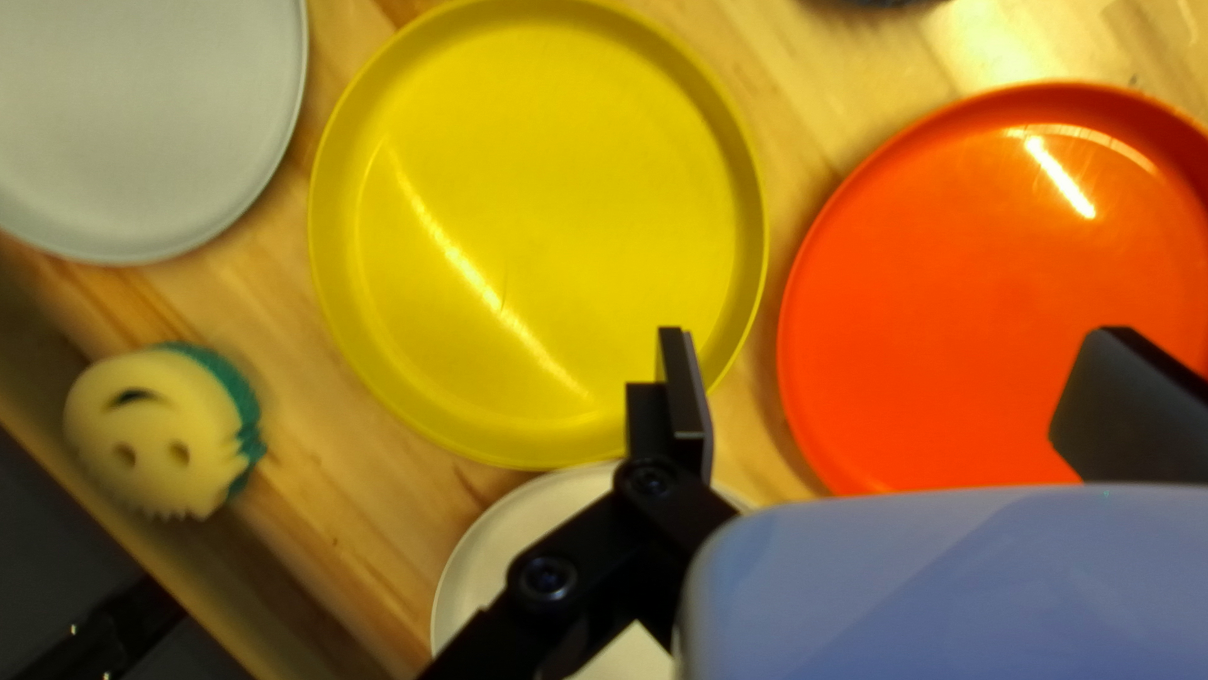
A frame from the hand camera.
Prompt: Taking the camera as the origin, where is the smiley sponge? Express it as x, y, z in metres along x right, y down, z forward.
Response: -0.254, 0.033, 0.388

